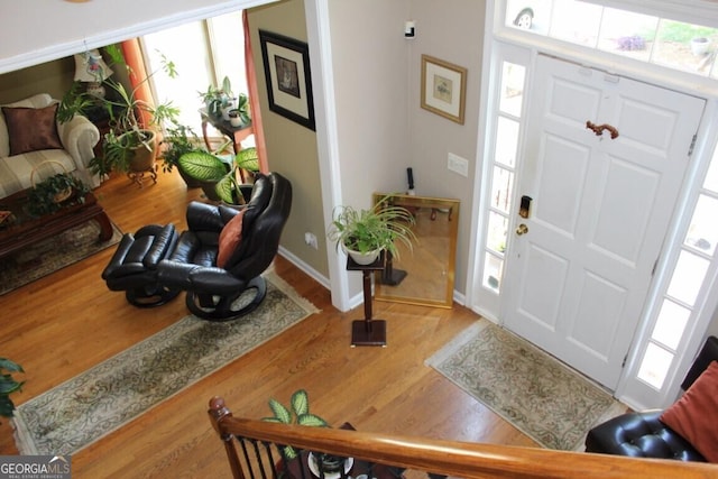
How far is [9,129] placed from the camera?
614 centimetres

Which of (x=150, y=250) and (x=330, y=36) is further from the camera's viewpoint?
(x=150, y=250)

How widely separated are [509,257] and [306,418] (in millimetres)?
2155

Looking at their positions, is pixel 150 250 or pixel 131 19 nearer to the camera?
pixel 131 19

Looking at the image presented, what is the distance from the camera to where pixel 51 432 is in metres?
4.09

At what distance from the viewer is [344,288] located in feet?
16.0

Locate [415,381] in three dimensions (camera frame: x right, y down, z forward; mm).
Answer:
(388, 977, 4316)

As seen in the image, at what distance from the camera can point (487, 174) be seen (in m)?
4.24

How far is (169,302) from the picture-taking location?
16.8 ft

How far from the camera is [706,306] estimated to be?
3355 mm

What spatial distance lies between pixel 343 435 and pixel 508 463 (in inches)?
20.4

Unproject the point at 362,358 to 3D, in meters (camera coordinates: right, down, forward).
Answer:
(0.03, 0.85, 4.53)

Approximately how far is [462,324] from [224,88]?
131 inches

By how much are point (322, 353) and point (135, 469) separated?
1.44 m

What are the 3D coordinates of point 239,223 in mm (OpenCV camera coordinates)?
(-886, -117, 4672)

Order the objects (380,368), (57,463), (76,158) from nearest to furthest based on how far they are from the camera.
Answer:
(57,463) → (380,368) → (76,158)

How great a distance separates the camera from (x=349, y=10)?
3.91 m

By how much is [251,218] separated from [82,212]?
1999mm

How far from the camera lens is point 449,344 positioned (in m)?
4.59

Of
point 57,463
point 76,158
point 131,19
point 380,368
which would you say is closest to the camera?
point 131,19

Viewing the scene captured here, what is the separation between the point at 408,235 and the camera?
4.83 metres

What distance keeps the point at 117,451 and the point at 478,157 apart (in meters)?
2.99

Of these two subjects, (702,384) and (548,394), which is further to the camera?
(548,394)
